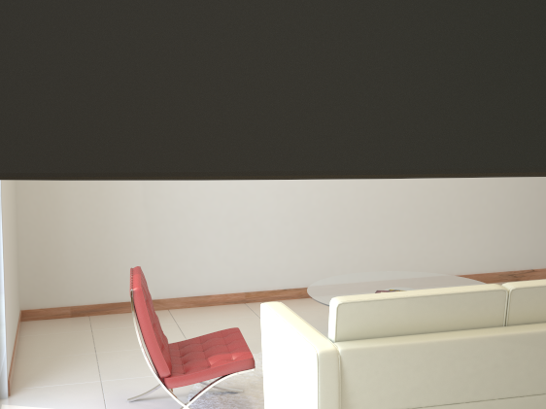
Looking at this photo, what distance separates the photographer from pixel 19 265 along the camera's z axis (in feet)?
24.5

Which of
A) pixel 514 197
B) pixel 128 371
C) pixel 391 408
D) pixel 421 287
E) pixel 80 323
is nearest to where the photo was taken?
pixel 391 408

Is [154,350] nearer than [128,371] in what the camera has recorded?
Yes

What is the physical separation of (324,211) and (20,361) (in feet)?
10.3

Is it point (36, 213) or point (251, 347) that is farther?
point (36, 213)

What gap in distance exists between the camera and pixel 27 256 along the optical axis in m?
7.48

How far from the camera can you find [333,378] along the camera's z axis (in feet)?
12.0

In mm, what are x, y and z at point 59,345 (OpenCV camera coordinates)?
(-1639, 1076, 6703)

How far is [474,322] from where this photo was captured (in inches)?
153

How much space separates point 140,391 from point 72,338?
1.52 meters

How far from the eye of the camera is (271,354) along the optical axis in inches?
173

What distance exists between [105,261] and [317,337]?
4187 millimetres

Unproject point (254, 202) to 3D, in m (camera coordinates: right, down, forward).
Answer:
(-0.18, -0.02, 7.94)

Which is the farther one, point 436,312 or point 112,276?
point 112,276

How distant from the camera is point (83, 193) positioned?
755 centimetres

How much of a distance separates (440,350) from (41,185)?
4636 millimetres

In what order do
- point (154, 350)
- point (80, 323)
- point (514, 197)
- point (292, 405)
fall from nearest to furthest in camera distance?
point (292, 405), point (154, 350), point (80, 323), point (514, 197)

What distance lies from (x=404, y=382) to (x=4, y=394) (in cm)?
283

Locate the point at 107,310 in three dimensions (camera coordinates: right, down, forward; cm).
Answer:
(-146, 93, 769)

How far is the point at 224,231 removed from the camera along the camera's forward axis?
790cm

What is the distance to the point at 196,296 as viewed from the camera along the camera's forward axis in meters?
7.87

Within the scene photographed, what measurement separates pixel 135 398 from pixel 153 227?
255cm

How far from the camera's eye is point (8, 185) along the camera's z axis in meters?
6.17
